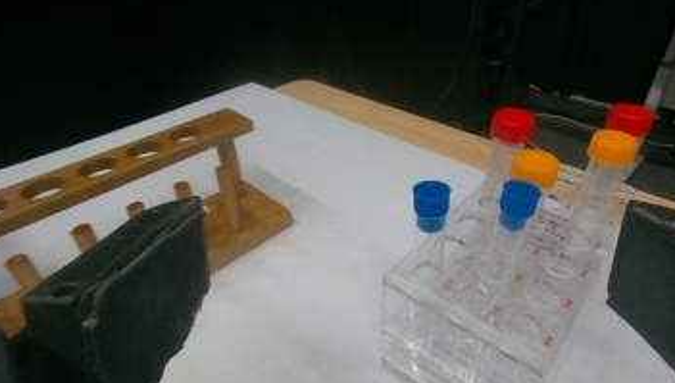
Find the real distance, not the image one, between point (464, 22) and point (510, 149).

134.2 cm

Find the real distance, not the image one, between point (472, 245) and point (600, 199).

7.4 cm

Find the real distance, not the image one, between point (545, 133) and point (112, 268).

190.9 cm

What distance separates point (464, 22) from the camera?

138.6 cm

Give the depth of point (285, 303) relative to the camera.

28.3 cm

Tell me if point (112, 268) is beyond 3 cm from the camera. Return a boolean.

true

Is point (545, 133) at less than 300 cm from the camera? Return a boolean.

true

